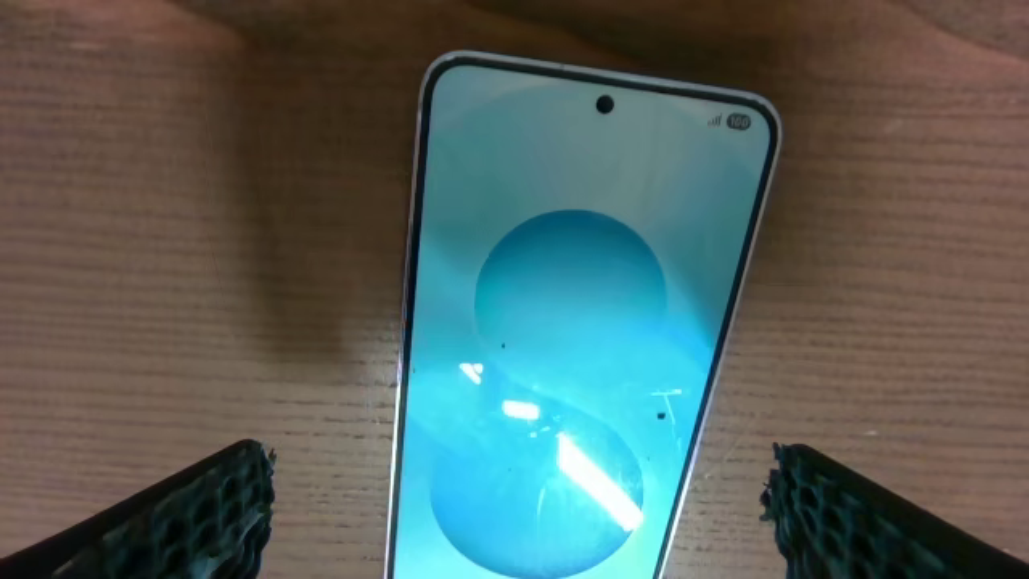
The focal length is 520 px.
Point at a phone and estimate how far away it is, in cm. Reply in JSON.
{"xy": [595, 169], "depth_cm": 10.2}
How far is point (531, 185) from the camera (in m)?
0.10
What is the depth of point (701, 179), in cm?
10.3
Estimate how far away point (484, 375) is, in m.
0.11
